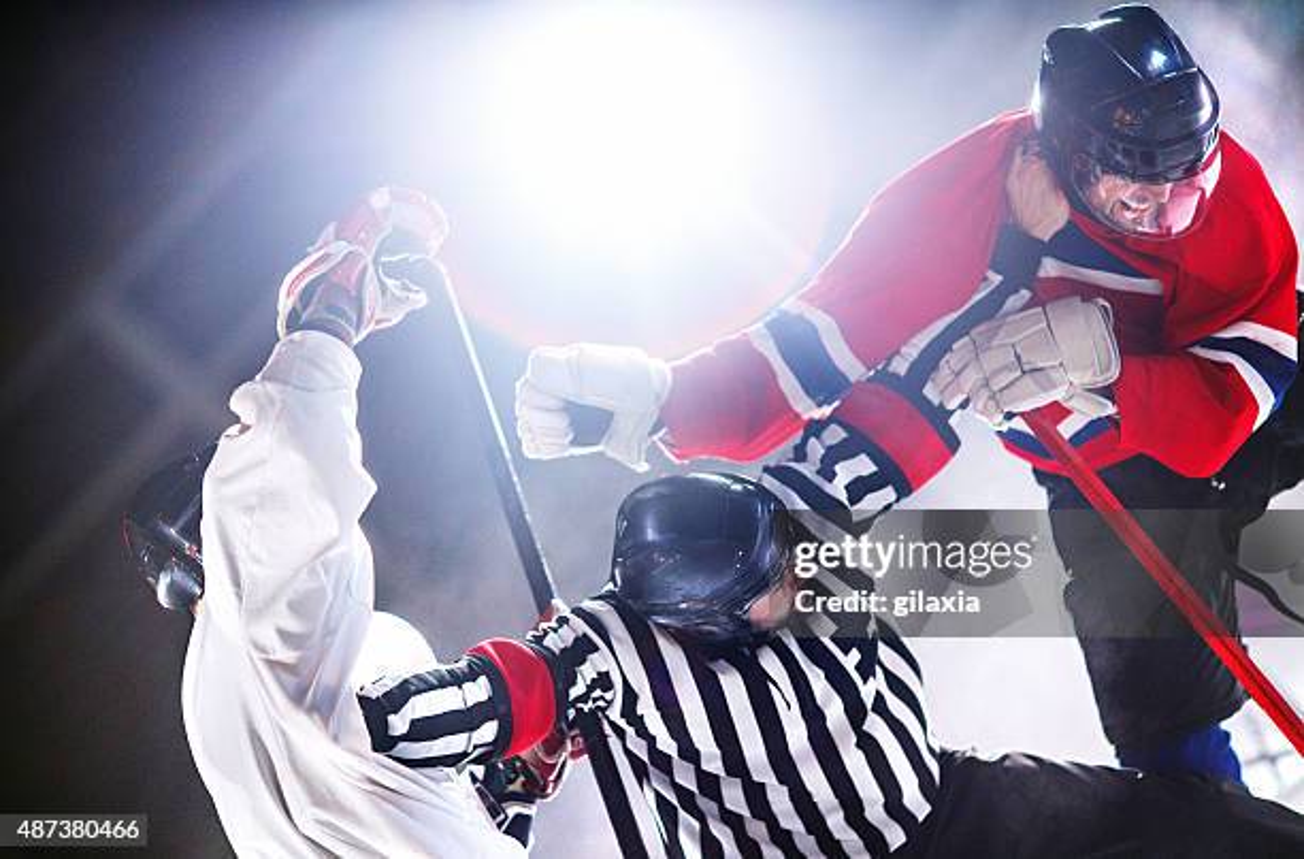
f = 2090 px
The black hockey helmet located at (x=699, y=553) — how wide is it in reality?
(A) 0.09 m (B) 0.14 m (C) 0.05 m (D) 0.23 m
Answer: D
